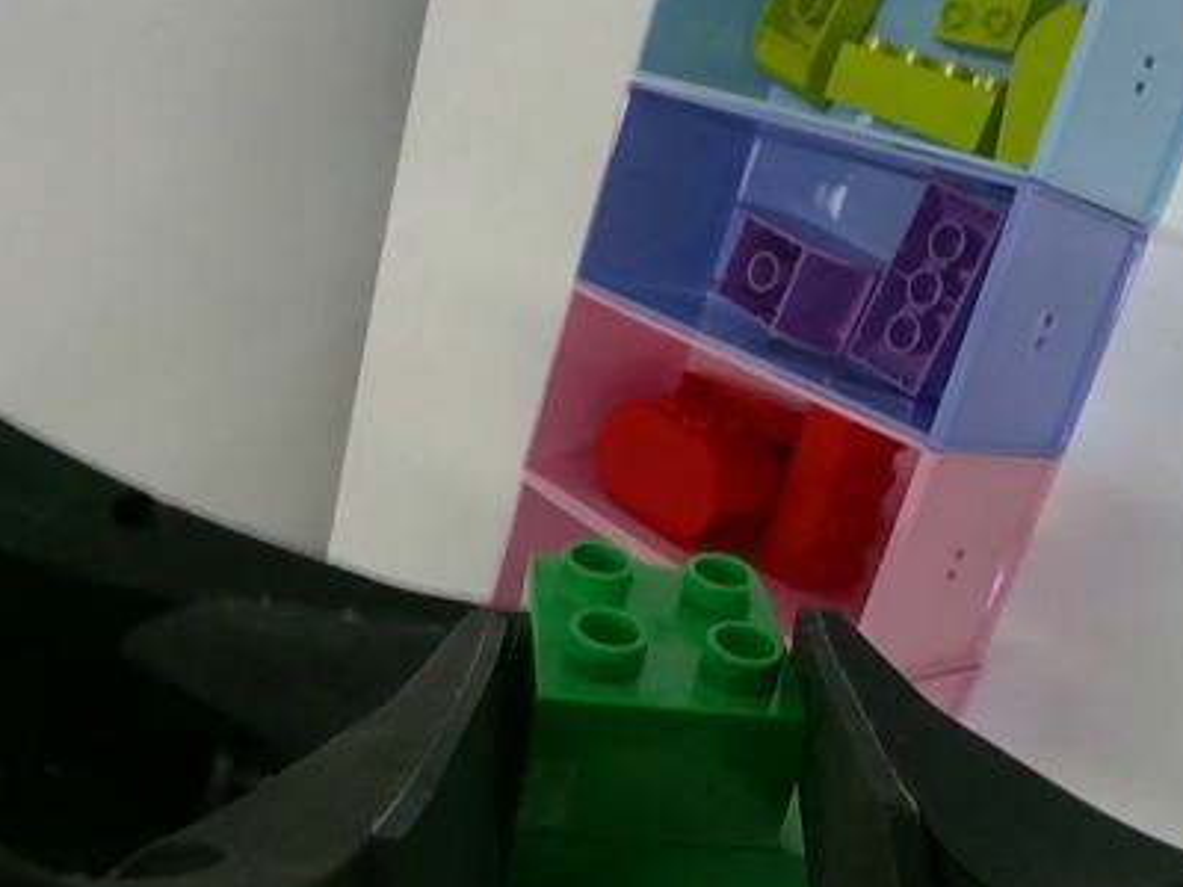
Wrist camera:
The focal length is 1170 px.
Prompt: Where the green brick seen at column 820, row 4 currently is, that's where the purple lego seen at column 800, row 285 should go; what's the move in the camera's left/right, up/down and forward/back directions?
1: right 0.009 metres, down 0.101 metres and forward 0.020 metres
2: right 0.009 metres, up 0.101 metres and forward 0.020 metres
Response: 2

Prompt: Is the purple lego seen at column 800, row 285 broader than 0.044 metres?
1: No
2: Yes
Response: 1

